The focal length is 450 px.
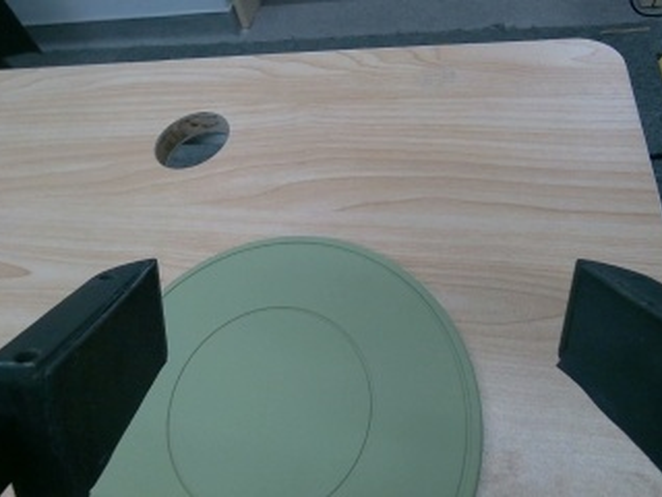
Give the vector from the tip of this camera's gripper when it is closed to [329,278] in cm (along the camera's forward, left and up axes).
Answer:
(9.1, 0.8, -0.7)

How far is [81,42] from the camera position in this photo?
1.523 meters

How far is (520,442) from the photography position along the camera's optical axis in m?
0.159

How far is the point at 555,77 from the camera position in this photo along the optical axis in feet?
0.832

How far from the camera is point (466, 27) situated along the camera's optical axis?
1236 millimetres

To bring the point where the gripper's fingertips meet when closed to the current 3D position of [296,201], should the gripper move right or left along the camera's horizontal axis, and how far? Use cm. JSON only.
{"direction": "left", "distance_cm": 2.5}

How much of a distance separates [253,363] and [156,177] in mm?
142

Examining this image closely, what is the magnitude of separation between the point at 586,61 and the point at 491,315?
0.172 m

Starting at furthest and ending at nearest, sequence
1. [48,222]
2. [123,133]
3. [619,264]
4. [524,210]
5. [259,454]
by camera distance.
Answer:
[123,133] → [48,222] → [524,210] → [619,264] → [259,454]

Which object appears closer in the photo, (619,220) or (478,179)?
(619,220)

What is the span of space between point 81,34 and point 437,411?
1.790m

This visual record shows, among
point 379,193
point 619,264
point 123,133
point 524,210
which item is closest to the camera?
point 619,264

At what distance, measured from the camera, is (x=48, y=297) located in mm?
233

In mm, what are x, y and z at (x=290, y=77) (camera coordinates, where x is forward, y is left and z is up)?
(297, 27, 113)

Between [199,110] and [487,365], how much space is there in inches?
9.24

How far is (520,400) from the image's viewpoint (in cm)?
16.7

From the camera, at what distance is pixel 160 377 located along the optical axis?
190 millimetres

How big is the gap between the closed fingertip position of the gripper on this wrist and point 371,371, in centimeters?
7.7

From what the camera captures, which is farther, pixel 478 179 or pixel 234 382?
pixel 478 179

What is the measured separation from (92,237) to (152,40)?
1512 mm

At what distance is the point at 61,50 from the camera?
1.534 metres

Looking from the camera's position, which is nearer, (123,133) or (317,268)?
(317,268)

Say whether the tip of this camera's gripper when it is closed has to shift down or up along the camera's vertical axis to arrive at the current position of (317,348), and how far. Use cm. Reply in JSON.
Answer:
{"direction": "down", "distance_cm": 3.5}

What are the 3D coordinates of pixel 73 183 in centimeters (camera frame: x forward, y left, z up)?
(27.9, 16.2, 4.1)

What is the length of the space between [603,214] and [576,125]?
0.188 ft

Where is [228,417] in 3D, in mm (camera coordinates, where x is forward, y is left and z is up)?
(177, 40, -67)

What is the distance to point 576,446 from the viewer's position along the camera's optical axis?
156mm
